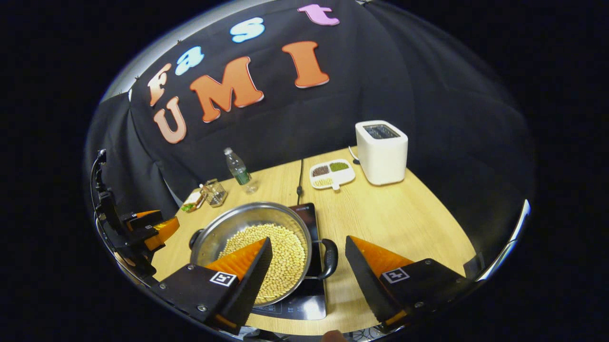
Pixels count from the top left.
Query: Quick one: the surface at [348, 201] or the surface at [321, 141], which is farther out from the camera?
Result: The surface at [321, 141].
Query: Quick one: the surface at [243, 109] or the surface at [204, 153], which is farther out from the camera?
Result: The surface at [204, 153].
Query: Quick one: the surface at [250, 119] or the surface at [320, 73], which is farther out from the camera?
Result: The surface at [250, 119].
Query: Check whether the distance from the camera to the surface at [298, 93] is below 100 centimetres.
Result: Yes.
